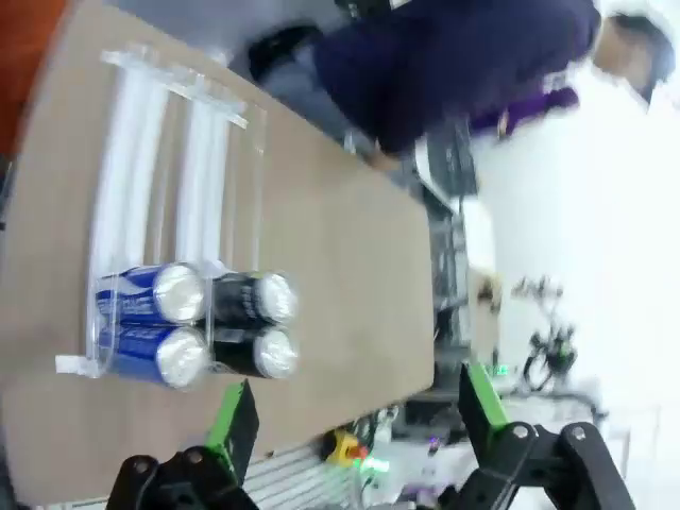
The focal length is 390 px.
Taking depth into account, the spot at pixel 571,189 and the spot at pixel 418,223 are 373 centimeters apart.
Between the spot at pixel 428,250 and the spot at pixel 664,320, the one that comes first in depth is the spot at pixel 428,250.
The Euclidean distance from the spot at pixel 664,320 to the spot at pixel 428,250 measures 374 centimeters.
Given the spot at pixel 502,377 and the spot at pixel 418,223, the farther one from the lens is the spot at pixel 502,377.
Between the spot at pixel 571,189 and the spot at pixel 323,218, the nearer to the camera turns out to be the spot at pixel 323,218.
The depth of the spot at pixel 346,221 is 82 centimeters.
